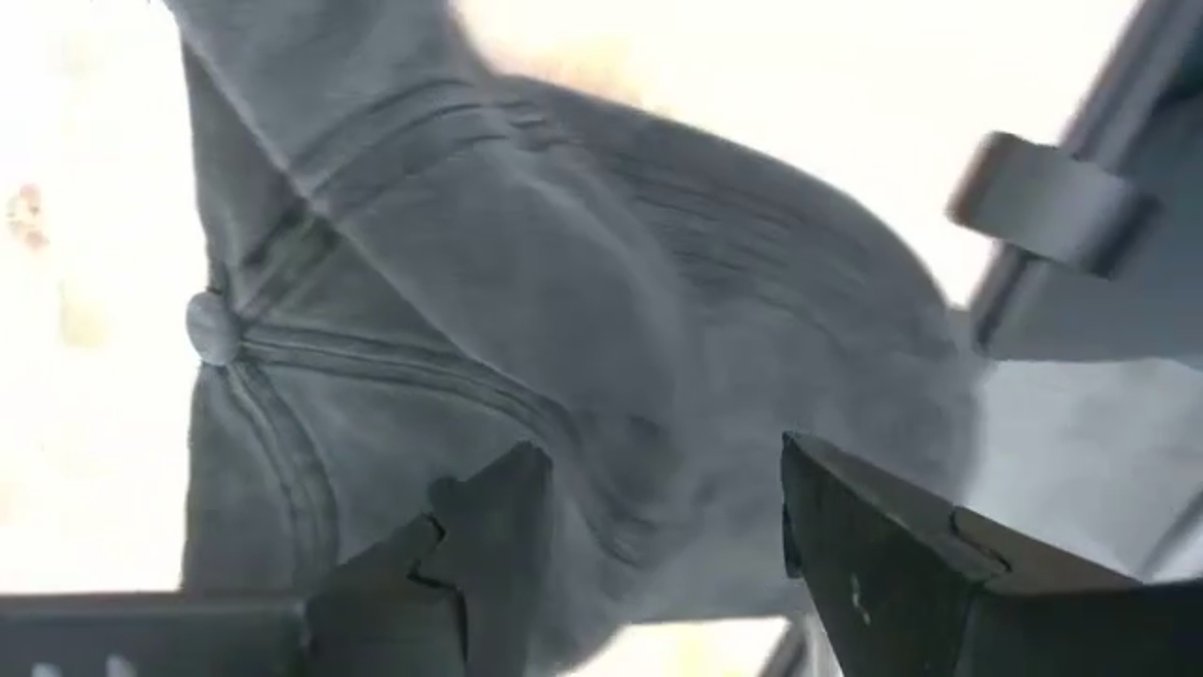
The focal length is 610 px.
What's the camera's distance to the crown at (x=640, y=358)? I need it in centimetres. 15.7 cm
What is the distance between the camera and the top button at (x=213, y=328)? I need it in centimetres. 14.7 cm
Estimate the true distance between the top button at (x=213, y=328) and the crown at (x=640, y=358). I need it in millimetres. 105 mm
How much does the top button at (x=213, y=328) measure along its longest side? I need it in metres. 0.019 m
